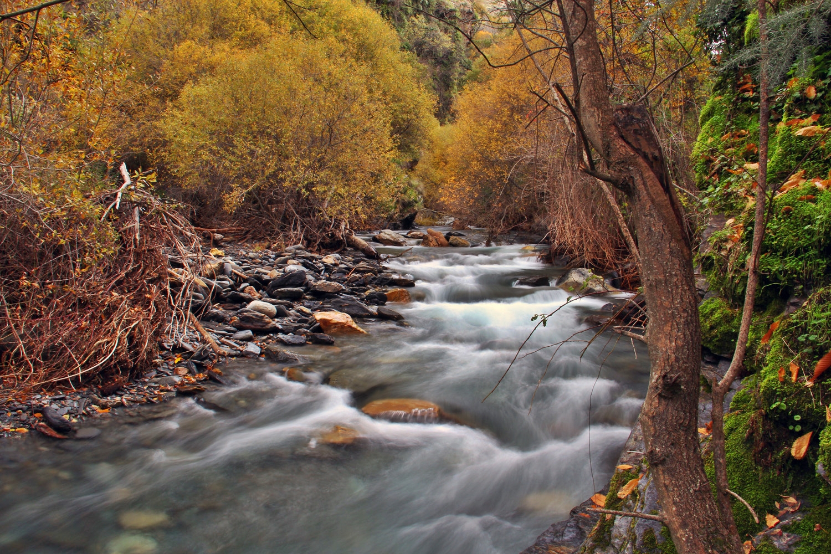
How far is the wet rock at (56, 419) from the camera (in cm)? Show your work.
Edge pixels: (42, 408), (71, 430)
Physical size ≈ 35.9 cm
Apparent size = sqrt((71 - 42)^2 + (430 - 408)^2) = 36 px
Focal length ≈ 480 px
Distance from the camera = focal length * physical size / apparent size = 480 * 35.9 / 36 = 478.7 cm
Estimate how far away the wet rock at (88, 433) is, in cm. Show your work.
Edge pixels: (75, 434), (101, 431)
Physical size ≈ 26.5 cm
Apparent size = sqrt((101 - 75)^2 + (434 - 431)^2) = 26 px
Distance from the camera = focal length * physical size / apparent size = 480 * 26.5 / 26 = 489.2 cm
